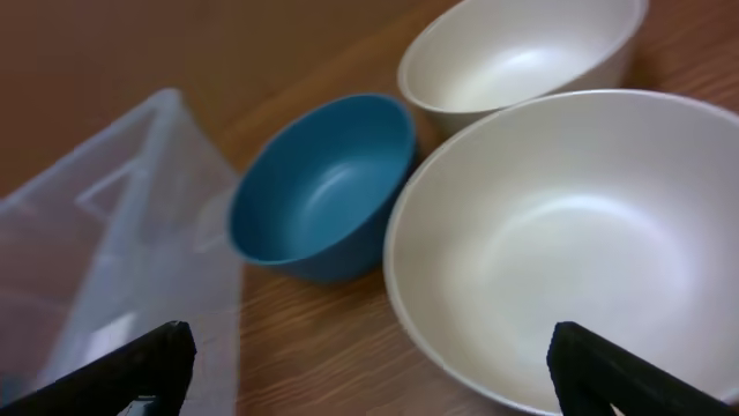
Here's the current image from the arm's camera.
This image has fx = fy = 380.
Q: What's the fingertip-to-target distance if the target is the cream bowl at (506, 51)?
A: 33.3 centimetres
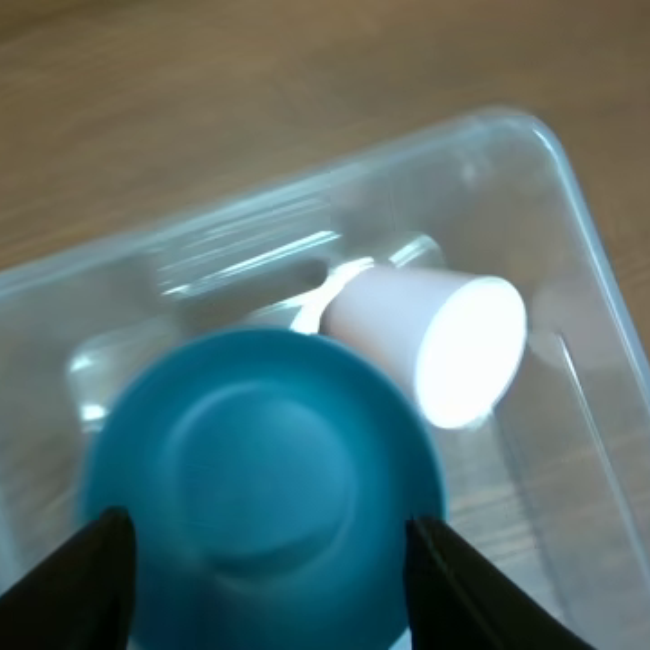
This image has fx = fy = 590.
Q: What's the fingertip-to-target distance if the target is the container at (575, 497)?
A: 34.3 centimetres
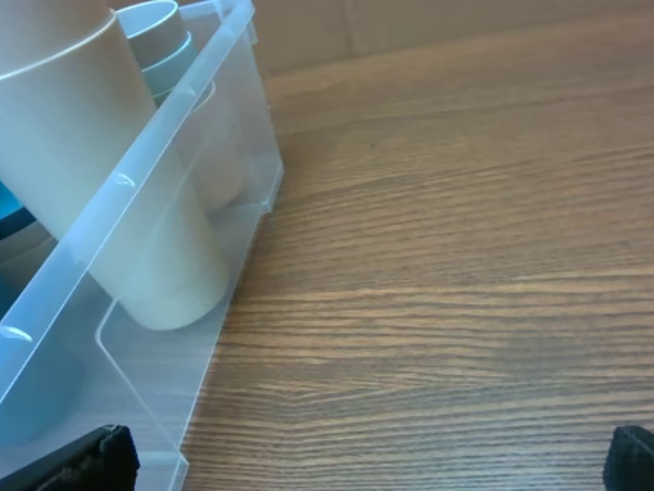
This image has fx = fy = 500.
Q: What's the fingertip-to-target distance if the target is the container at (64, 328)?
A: 13.3 centimetres
